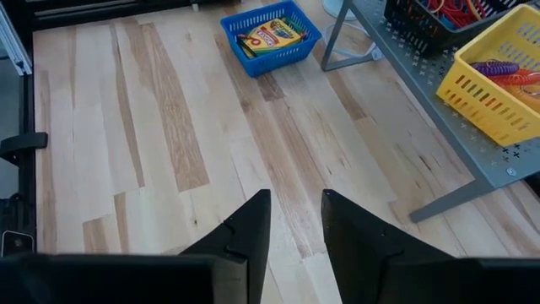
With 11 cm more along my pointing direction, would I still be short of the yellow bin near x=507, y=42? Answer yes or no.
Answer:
yes
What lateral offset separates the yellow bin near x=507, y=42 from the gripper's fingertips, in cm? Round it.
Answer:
right: 28
